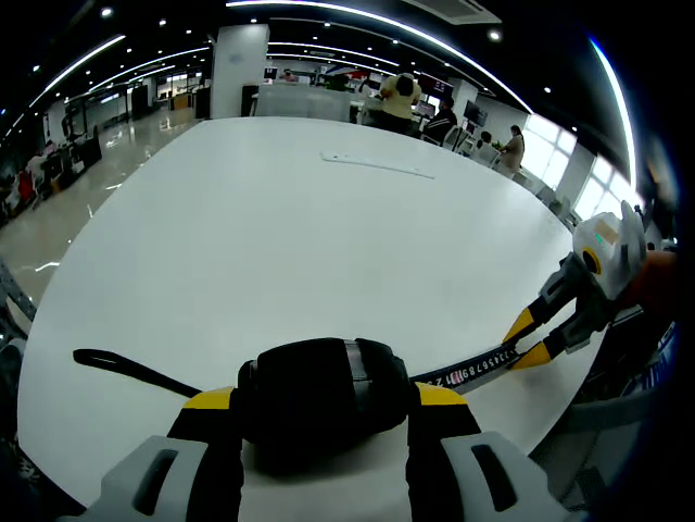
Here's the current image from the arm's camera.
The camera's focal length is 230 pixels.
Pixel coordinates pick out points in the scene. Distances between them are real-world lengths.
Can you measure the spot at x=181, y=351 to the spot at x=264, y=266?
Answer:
4.4 inches.
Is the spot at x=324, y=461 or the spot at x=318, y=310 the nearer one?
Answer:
The spot at x=324, y=461.
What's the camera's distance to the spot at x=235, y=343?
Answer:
6.3 inches.
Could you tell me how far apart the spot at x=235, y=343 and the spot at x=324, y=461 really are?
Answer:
4.3 inches.
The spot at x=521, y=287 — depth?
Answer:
10.3 inches.
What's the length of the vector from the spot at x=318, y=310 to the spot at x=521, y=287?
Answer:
11.7 inches.
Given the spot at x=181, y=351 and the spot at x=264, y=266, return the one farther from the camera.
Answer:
The spot at x=264, y=266.
